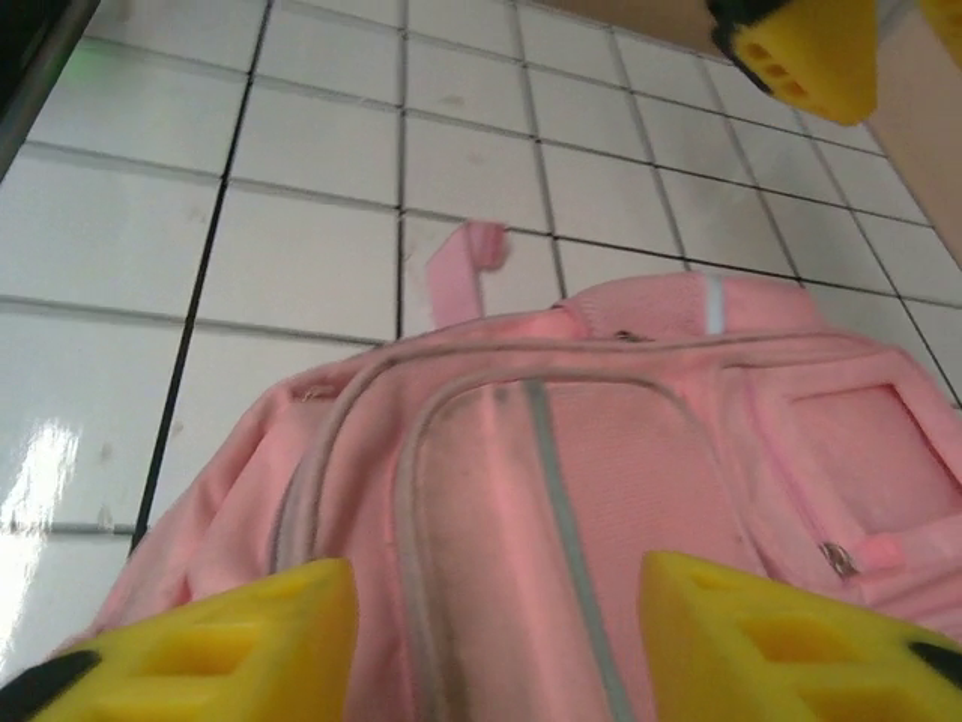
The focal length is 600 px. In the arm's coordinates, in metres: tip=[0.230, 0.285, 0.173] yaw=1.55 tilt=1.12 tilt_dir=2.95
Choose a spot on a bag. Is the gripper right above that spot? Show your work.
Bag: at (813, 467)
Where the gripper would land: (351, 705)
Error right in the picture ≈ 0.183 m
Error up in the picture ≈ 0.091 m
Picture right, in the arm's axes = (cos(yaw), sin(yaw)) = (cos(1.55), sin(1.55)) = (0.021, 1.000)
Picture up, in the arm's axes = (-sin(yaw), cos(yaw)) = (-1.000, 0.021)
Move = error right × picture right + error up × picture up = 0.183 × (0.021, 1.000) + 0.091 × (-1.000, 0.021) = (-0.087, 0.185) m
Target = tip + move = (0.230, 0.285) + (-0.087, 0.185) = (0.143, 0.470) m
Length of the move = √((-0.087)² + 0.185²) = 0.204 m
Lined up (within 0.02 m)? 0.204 ≥ 0.02, so no
